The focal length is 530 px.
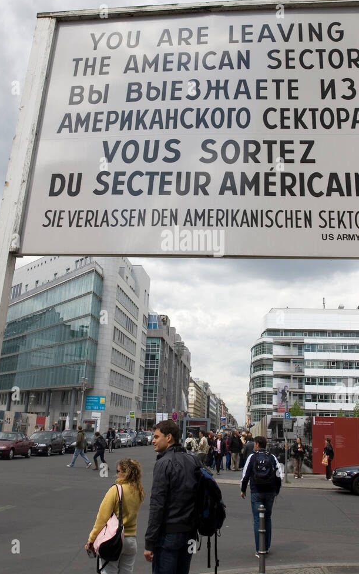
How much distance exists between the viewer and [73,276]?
221 feet

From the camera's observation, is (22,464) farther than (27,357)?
No

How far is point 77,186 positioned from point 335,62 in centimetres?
193

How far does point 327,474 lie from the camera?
23.2 meters

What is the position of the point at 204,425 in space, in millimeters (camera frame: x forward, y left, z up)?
(56881, -2649, -14696)

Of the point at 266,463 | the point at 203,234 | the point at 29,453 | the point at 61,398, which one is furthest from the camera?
the point at 61,398

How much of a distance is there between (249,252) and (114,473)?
20.0m

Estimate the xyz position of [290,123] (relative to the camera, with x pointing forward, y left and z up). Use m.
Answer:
(3.42, -0.73, 1.07)

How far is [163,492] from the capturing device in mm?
3990

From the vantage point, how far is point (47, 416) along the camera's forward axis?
227 ft

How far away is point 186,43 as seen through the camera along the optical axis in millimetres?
3722

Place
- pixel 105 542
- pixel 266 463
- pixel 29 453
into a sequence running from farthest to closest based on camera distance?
pixel 29 453
pixel 266 463
pixel 105 542

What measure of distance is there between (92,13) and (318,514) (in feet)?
40.9

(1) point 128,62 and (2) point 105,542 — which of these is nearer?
(1) point 128,62

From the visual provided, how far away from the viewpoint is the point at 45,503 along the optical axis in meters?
12.7

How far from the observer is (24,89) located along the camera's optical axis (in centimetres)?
369

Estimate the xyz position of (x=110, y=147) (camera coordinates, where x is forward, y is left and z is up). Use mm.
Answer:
(3556, 464, 946)

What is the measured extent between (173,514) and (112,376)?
7100 cm

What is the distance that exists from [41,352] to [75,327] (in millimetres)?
6890

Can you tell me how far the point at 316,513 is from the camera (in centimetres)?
1305

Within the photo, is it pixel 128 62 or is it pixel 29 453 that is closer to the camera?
pixel 128 62

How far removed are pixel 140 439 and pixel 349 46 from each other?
209ft

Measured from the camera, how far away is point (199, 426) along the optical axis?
5469cm
